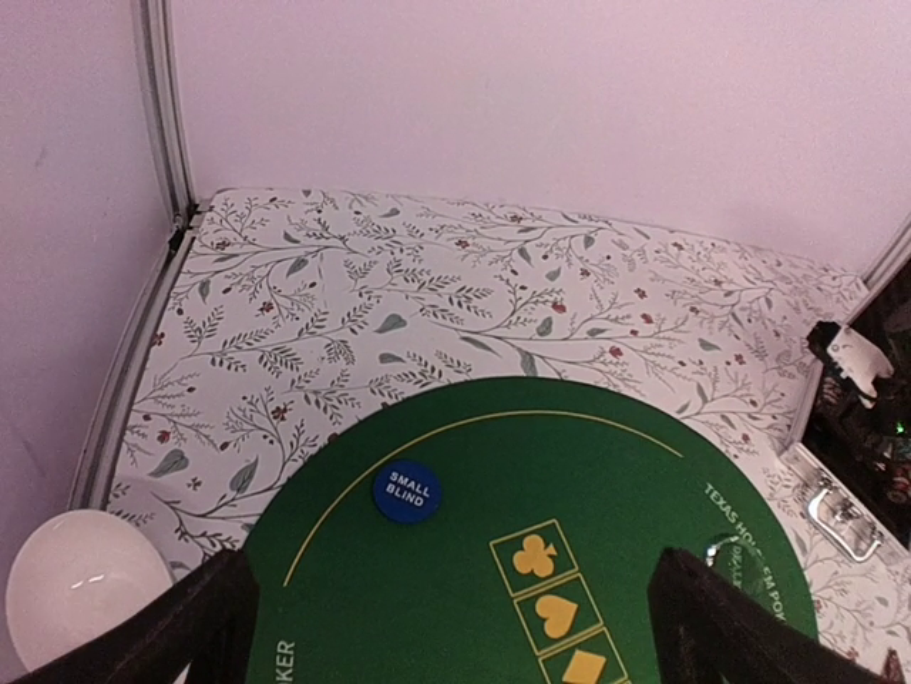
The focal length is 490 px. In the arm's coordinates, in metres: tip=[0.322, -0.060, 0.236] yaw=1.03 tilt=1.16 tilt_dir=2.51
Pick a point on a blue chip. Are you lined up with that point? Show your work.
Blue chip: pixel (406, 485)
Where the gripper would land, going straight down: (389, 647)
Offset right in the picture ≈ 0.007 m
Offset up in the picture ≈ 0.116 m
Picture right, in the arm's axes = (cos(yaw), sin(yaw)) = (cos(1.03), sin(1.03)) = (0.515, 0.857)
Picture up, in the arm's axes = (-sin(yaw), cos(yaw)) = (-0.857, 0.515)
Move = offset right · picture right + offset up · picture up = 0.007 · (0.515, 0.857) + 0.116 · (-0.857, 0.515) = (-0.096, 0.066) m
New position = tip + move = (0.322, -0.060) + (-0.096, 0.066) = (0.226, 0.006) m
Distance to move = √((-0.096)² + 0.066²) = 0.116 m
Lined up (within 0.02 m)? 0.116 ≥ 0.02, so no
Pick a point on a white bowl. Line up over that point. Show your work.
White bowl: pixel (87, 570)
Where the gripper would land, going straight down: (389, 647)
Offset right in the picture ≈ -0.194 m
Offset up in the picture ≈ 0.010 m
Picture right, in the arm's axes = (cos(yaw), sin(yaw)) = (cos(1.03), sin(1.03)) = (0.515, 0.857)
Picture up, in the arm's axes = (-sin(yaw), cos(yaw)) = (-0.857, 0.515)
Move = offset right · picture right + offset up · picture up = -0.194 · (0.515, 0.857) + 0.010 · (-0.857, 0.515) = (-0.108, -0.161) m
New position = tip + move = (0.322, -0.060) + (-0.108, -0.161) = (0.214, -0.221) m
Distance to move = √((-0.108)² + (-0.161)²) = 0.194 m
Lined up to begin with (within 0.02 m)? 0.194 ≥ 0.02, so no
